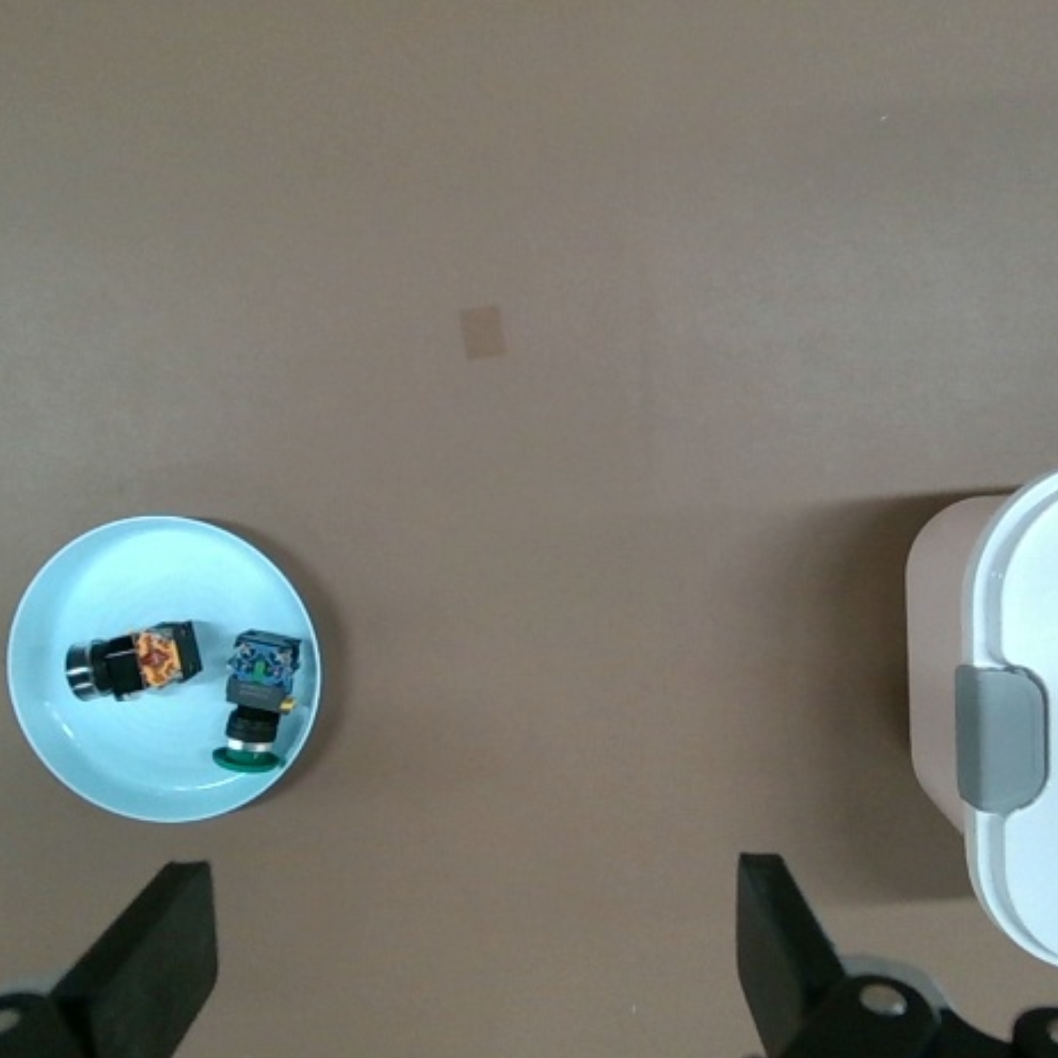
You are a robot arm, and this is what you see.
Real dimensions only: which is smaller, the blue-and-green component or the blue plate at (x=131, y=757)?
The blue-and-green component
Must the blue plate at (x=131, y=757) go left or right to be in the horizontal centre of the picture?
Right
